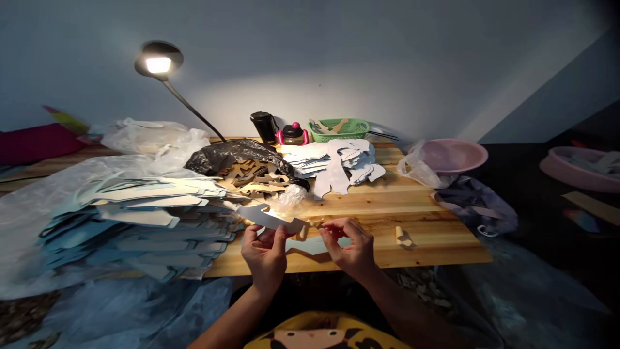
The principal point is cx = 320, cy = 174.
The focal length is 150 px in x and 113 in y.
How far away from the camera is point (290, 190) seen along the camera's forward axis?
1.531 feet

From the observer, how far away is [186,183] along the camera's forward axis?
1.131 feet

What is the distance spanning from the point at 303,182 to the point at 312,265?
26.6 centimetres

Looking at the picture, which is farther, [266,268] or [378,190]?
[378,190]

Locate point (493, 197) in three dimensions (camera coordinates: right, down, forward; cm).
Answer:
(60.6, 10.5, 53.5)

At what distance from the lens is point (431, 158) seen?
805 mm

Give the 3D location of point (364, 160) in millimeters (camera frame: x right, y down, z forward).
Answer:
(167, -73, 586)

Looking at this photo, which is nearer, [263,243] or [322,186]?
[263,243]

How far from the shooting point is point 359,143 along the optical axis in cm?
62.4

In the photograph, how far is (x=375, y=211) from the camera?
0.459 m

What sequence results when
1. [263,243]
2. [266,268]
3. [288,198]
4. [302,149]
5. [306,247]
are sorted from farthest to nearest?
[302,149] > [288,198] > [306,247] > [263,243] > [266,268]

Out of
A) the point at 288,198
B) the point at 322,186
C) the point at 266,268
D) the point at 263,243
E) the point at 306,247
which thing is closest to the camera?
the point at 266,268

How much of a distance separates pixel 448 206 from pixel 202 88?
3.542ft

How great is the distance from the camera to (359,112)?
0.769 meters

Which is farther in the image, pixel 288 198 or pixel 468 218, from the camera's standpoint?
pixel 468 218

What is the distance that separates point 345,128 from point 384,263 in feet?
2.455

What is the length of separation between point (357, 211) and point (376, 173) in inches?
7.49

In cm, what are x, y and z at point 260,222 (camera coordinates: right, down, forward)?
(-10.3, 10.9, 26.2)

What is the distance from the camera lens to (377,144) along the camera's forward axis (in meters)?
0.787

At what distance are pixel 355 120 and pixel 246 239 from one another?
774 mm

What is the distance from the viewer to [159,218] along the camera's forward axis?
0.916ft

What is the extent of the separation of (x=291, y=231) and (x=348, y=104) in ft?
2.512

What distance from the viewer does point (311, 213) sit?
453 millimetres
